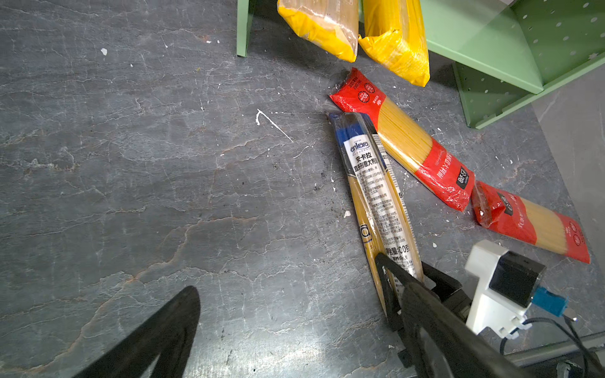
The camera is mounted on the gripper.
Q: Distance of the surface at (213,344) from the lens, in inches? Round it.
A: 9 inches
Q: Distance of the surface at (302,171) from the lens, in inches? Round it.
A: 12 inches
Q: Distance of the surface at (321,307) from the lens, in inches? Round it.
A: 10 inches
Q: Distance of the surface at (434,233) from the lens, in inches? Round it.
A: 14 inches
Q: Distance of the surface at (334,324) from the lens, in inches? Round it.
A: 10 inches
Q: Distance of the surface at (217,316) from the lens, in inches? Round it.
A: 9 inches
